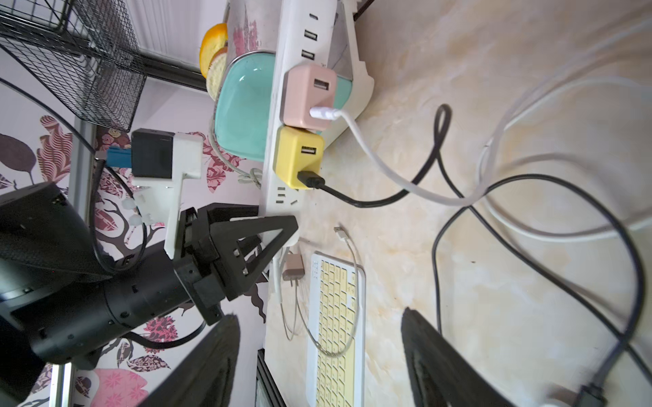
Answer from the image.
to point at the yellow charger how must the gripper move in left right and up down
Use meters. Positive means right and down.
-0.016, -0.036
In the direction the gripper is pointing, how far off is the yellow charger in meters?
0.101
